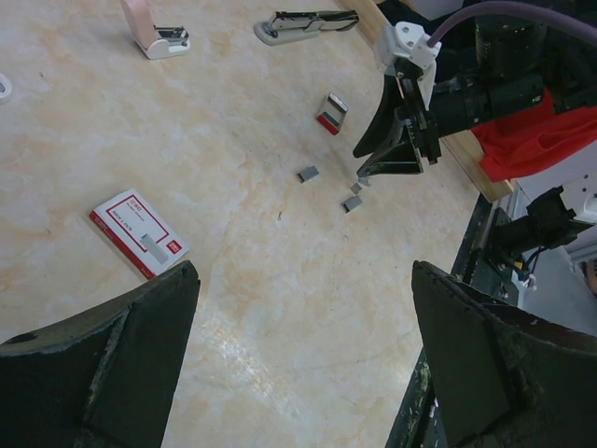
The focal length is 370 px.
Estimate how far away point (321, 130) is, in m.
0.509
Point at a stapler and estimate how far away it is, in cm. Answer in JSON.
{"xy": [286, 27], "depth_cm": 53.2}
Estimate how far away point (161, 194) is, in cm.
31.9
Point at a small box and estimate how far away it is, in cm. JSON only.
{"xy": [142, 235], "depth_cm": 28.0}
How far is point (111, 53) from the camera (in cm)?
34.8
